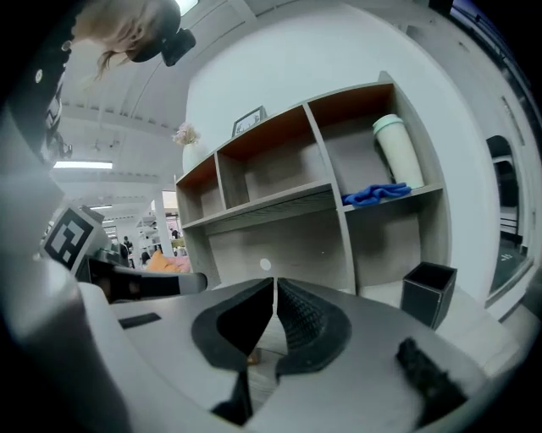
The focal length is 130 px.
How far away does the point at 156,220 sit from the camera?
2.890m

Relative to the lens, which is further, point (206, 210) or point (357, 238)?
point (206, 210)

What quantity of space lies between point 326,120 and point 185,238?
2.316ft

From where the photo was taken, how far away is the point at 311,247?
405mm

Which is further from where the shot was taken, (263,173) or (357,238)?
(263,173)

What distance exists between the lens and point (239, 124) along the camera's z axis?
46.4 centimetres

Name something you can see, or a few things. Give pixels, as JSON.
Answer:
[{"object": "pen holder", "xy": [428, 291]}]

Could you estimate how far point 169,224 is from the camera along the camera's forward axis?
3239mm

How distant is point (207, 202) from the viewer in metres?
0.597

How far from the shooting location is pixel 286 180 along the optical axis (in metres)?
0.422

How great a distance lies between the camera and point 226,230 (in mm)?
540

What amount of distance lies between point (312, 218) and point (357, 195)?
0.190 metres

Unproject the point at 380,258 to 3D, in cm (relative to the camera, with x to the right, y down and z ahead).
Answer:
(32.5, 12.8, 31.3)

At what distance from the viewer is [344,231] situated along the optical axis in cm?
24.1

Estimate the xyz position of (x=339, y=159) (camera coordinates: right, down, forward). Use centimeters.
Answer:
(19.8, -17.5, 34.5)

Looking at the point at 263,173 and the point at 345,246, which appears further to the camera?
the point at 263,173

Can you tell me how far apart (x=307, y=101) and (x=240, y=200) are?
361 millimetres

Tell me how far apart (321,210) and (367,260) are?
0.214m
